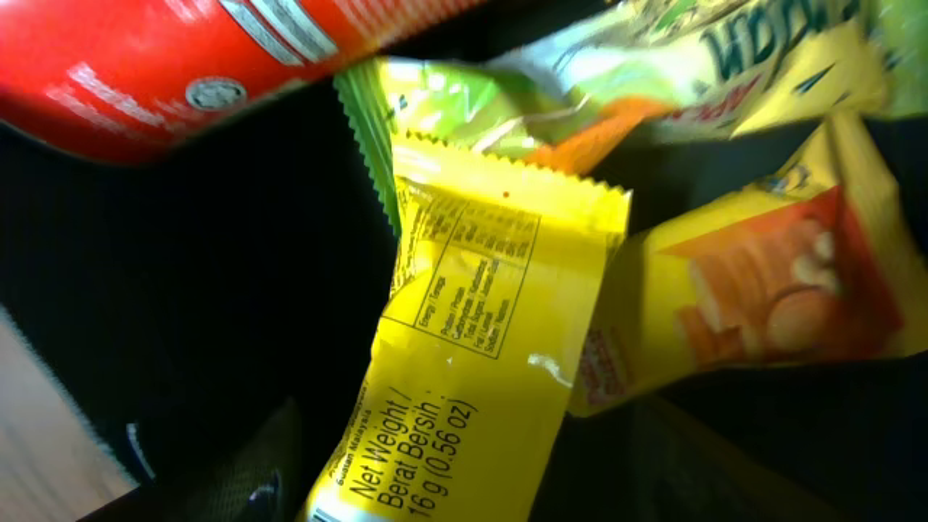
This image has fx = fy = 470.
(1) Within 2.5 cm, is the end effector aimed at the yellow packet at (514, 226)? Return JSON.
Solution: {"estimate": false}
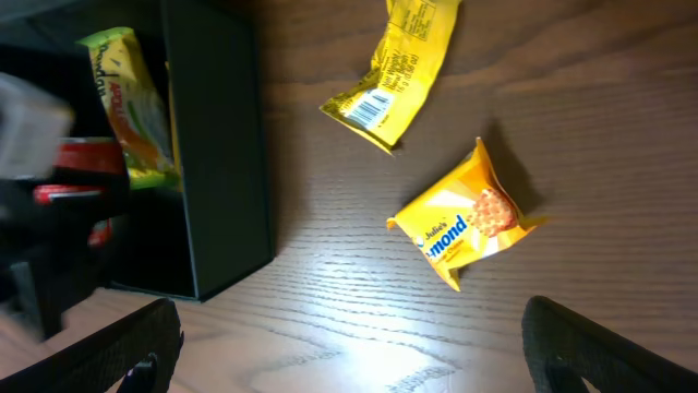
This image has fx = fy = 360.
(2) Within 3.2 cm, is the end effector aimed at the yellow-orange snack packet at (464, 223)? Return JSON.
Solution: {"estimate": false}
